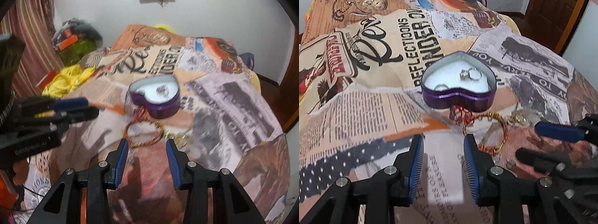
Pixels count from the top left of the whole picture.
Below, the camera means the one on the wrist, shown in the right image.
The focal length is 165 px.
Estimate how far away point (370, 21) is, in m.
0.388
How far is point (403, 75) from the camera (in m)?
0.260
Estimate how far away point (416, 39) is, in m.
0.325
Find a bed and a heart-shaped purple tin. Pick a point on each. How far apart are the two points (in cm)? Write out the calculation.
Bed: pixel (537, 54), depth ≈ 32.4 cm
Heart-shaped purple tin: pixel (460, 96), depth ≈ 20.4 cm
Gap across the image ≈ 21.7 cm
Depth gap = 32.4 - 20.4 = 12.0 cm
Total distance = √(gap across the image² + depth gap²) = √(21.7² + 12.0²) = 24.8 cm
